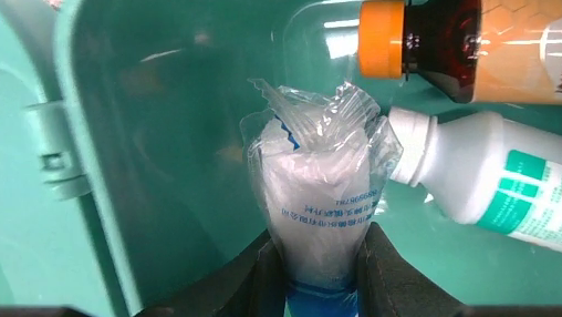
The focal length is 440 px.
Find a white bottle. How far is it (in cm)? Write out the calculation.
Position in the image: (547, 190)
Opposite edges: (499, 232), (530, 128)
Apparent span = √((530 − 499)² + (232 − 128)²) = 109 px
Physical span ≈ 4.0 cm
Depth = focal length × physical span ÷ apparent span = 440 × 4.0 ÷ 109 = 16.1 cm
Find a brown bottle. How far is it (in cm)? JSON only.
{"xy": [537, 40], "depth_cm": 13.6}
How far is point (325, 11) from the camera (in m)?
0.185
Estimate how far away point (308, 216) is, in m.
0.105
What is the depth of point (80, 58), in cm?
8.0
